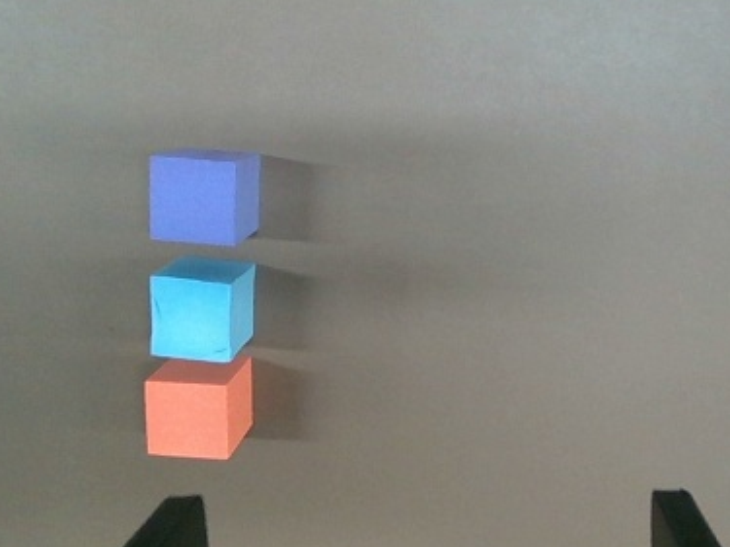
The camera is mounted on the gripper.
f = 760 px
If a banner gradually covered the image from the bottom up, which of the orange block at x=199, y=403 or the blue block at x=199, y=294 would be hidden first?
the orange block

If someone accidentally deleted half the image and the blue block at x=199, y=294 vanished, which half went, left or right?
left

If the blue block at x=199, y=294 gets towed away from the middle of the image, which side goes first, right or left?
left

